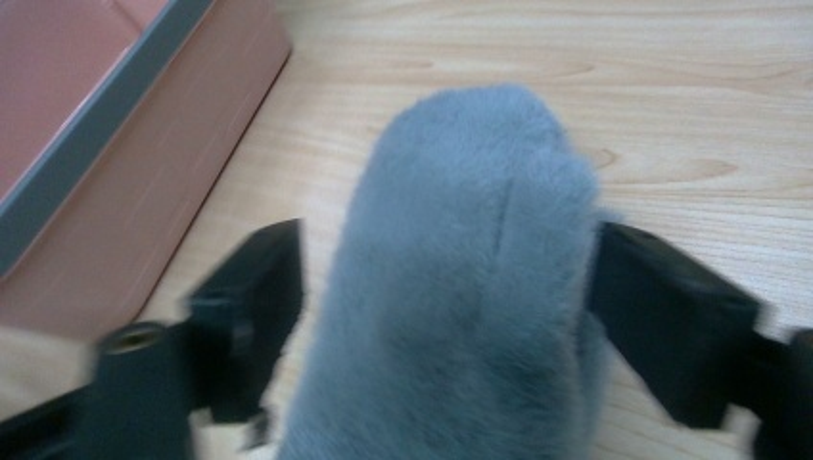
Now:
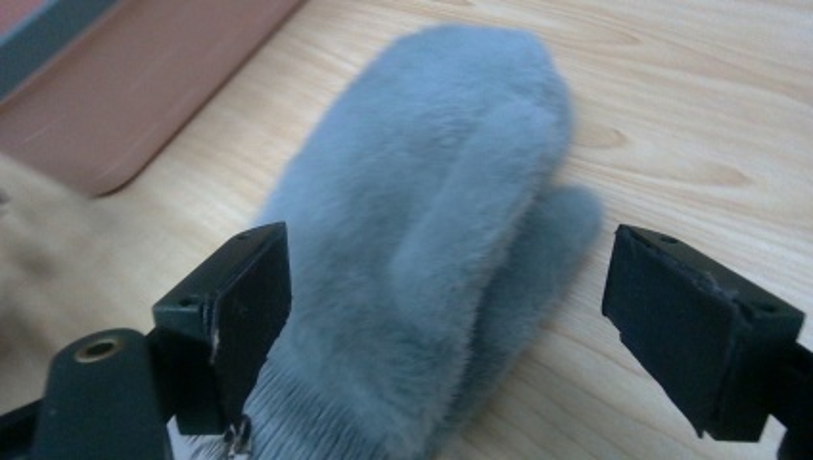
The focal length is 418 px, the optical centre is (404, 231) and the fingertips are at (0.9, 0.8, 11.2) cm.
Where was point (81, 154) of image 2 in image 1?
[90, 299]
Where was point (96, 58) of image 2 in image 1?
[95, 198]
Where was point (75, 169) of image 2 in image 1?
[85, 316]
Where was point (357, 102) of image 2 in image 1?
[390, 185]
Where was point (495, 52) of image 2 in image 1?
[498, 110]
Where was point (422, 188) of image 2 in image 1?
[483, 252]
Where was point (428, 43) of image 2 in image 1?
[433, 114]
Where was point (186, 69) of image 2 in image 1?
[176, 186]
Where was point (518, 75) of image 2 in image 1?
[529, 127]
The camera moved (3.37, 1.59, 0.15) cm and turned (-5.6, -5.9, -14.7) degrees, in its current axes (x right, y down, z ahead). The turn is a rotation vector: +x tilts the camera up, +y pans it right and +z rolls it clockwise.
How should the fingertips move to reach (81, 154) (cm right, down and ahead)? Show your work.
In image 1: (90, 299)
Lens distortion: small
With the camera's turn undone = (90, 299) rotated by (5.6, 5.9, 14.7) degrees = (152, 184)
Parallax in x = 152 - 81 = 71 px
Pixels from centre = 152 - 404 = -252 px
Depth = (focal length * move right - pixels from centre * move ahead) / parallax = (418 * 3.37 - (-252) * 0.15) / 71 = (1408.66 - (-37.8)) / 71 = 1446.46 / 71 = 20.4 cm
Right of the camera: about -16.0 cm
Down from the camera: about -3.8 cm
From the fingertips = (right, down, depth) - fingertips = (-16.0, -3.8, 20.4) - (0.9, 0.8, 11.2) = (-16.9, -4.6, 9.2) cm
Between the fingers? no
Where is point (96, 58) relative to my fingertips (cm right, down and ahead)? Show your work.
In image 1: (95, 198)
Lens distortion: small
With the camera's turn undone = (95, 198) rotated by (5.6, 5.9, 14.7) degrees = (173, 91)
Parallax in x = 173 - 96 = 77 px
Pixels from centre = 173 - 404 = -231 px
Depth = (focal length * move right - pixels from centre * move ahead) / parallax = (418 * 3.37 - (-231) * 0.15) / 77 = (1408.66 - (-34.65)) / 77 = 1443.31 / 77 = 18.7 cm
Right of the camera: about -14.0 cm
Down from the camera: about -7.8 cm
From the fingertips = (right, down, depth) - fingertips = (-14.0, -7.8, 18.7) - (0.9, 0.8, 11.2) = (-14.9, -8.6, 7.5) cm
Between the fingers? no
